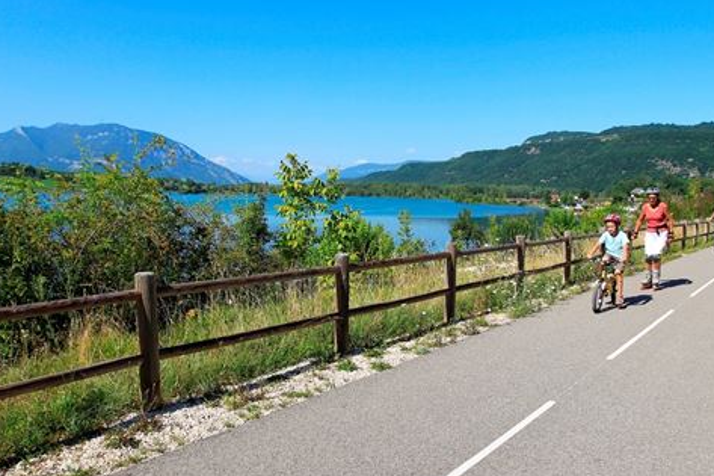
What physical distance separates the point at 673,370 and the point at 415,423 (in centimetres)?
382

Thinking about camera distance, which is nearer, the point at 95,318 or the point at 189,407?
the point at 189,407

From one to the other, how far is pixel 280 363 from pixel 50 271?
4674mm

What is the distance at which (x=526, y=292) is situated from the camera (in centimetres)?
1281

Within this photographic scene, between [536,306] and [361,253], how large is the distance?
629cm

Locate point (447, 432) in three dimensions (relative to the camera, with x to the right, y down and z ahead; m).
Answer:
(0.85, 1.82, 5.46)

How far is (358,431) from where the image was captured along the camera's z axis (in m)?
5.56

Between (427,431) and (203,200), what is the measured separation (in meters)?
9.06

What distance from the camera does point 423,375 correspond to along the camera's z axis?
24.3 ft

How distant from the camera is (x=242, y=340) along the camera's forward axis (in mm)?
7057

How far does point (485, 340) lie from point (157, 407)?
16.8ft

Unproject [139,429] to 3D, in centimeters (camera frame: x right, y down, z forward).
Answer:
(-202, 179, 562)

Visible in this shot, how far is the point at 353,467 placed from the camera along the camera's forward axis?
4.75 meters

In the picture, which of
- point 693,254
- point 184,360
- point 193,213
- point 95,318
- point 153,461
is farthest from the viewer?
point 693,254

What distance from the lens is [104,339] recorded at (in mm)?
7819

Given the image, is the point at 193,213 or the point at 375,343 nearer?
the point at 375,343

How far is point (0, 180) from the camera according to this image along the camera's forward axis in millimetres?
10267

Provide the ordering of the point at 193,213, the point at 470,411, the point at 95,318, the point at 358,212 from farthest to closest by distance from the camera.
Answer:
1. the point at 358,212
2. the point at 193,213
3. the point at 95,318
4. the point at 470,411

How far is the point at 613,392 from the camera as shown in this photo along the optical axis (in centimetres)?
652

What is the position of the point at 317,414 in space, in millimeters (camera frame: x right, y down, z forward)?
(-397, 1807, 6053)

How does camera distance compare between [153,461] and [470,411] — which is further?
[470,411]

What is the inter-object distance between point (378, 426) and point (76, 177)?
28.0 ft

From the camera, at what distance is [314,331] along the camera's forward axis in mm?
8737
